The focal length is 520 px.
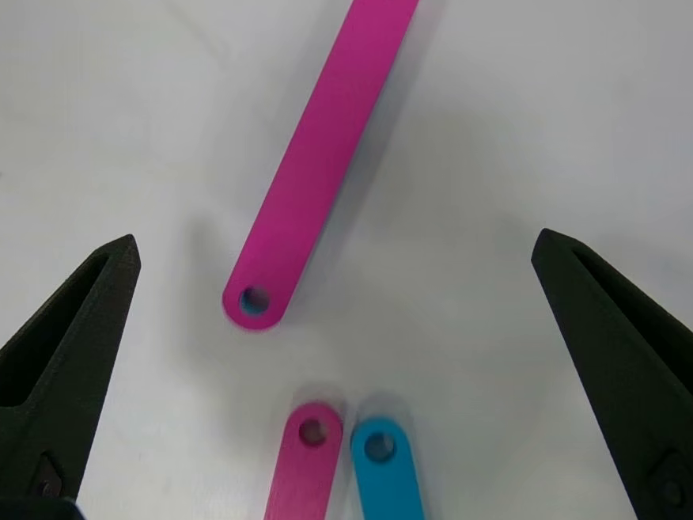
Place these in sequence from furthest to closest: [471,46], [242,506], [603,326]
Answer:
[471,46] > [242,506] > [603,326]

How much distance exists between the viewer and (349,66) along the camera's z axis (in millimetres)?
164

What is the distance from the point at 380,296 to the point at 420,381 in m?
0.030

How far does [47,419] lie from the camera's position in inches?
2.99

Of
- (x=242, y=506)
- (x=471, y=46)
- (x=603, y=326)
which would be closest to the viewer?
(x=603, y=326)

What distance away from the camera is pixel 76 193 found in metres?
0.166

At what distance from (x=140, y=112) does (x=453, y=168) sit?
0.354 ft

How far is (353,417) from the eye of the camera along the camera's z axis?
0.163 m

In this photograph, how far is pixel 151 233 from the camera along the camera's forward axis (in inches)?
6.55

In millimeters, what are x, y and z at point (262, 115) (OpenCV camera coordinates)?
(-29, -49, 174)

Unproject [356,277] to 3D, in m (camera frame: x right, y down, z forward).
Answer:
(0.003, 0.006, 0.169)

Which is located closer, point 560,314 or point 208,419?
point 560,314

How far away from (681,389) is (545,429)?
90 millimetres

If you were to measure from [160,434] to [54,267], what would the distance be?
0.066 m

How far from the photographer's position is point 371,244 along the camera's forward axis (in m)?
0.171

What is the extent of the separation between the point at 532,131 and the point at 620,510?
0.123m

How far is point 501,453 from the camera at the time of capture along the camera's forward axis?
6.47 inches

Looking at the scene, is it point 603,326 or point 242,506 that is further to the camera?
point 242,506

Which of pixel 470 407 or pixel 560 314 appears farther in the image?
pixel 470 407

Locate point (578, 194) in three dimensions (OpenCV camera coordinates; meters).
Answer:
(0.076, -0.022, 0.178)

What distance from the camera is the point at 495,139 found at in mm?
178

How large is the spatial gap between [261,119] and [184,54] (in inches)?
1.42

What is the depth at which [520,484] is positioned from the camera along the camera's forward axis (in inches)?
6.43
